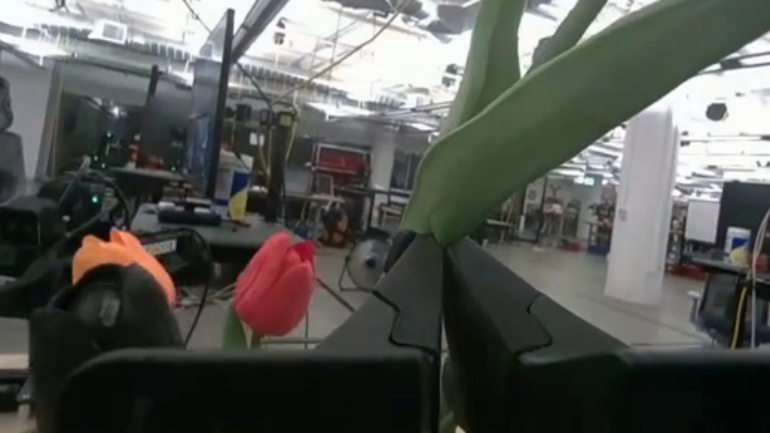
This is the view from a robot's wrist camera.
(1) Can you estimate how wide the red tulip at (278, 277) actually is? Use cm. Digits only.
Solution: 3.5
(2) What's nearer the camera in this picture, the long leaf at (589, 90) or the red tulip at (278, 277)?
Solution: long leaf
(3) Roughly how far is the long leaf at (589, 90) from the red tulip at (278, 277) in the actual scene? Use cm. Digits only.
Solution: 17.2
